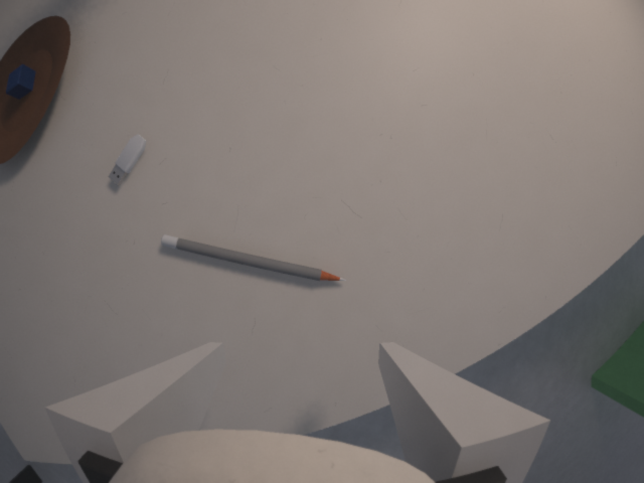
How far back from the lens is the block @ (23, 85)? 15.7 centimetres.
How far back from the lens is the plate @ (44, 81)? 17.3 centimetres.
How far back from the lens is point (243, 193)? 19.4 centimetres.
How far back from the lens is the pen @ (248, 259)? 18.9 centimetres.
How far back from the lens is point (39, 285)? 18.7 centimetres.
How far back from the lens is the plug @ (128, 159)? 18.1 centimetres.
